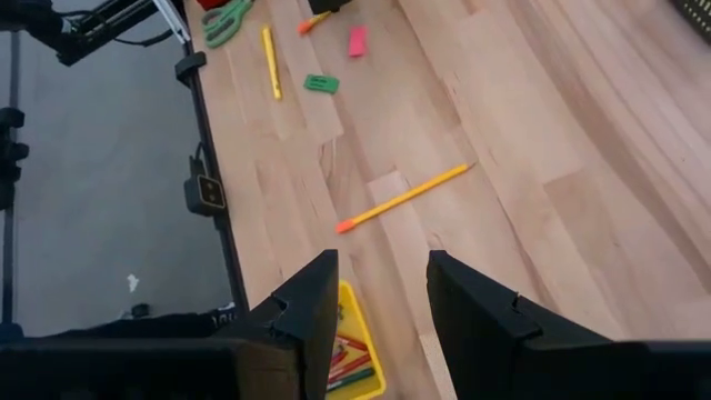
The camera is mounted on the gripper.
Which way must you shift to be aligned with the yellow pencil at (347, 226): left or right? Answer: I'm going with left.
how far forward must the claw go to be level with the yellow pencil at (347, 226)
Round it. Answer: I'd say 31 centimetres.
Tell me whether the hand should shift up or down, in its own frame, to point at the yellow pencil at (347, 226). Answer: It's down.
